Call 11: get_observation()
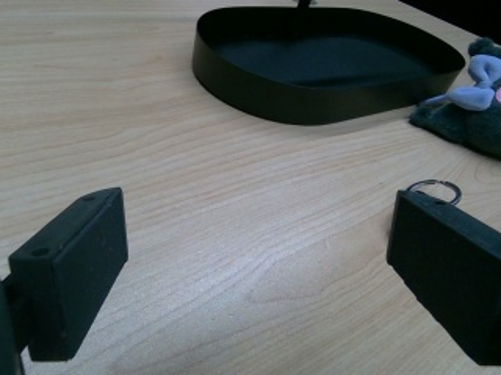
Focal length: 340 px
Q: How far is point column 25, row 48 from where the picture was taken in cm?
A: about 25 cm
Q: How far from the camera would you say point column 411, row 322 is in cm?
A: about 16 cm
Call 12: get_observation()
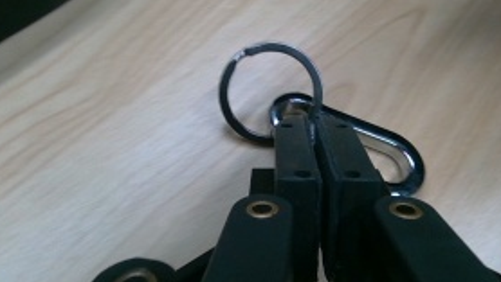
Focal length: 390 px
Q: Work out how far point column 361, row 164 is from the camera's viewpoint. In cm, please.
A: about 8 cm
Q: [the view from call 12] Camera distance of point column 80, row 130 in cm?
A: about 12 cm
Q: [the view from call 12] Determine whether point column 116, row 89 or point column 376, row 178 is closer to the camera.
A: point column 376, row 178
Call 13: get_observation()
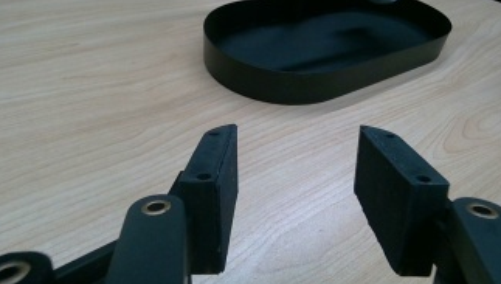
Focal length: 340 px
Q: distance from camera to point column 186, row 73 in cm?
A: about 30 cm
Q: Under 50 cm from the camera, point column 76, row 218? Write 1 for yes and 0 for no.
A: 1
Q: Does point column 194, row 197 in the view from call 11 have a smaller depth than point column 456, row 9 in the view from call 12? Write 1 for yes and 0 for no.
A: 0
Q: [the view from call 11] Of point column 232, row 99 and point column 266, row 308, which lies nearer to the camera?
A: point column 266, row 308
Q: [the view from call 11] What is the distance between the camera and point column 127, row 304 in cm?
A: about 13 cm
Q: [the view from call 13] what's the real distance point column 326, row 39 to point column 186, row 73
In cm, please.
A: about 17 cm
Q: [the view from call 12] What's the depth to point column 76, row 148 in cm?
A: about 11 cm
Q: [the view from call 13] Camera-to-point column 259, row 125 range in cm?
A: about 26 cm
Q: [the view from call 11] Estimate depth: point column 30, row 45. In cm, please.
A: about 26 cm
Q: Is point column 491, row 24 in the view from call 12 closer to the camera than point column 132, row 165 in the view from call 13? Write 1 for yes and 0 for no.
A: 1
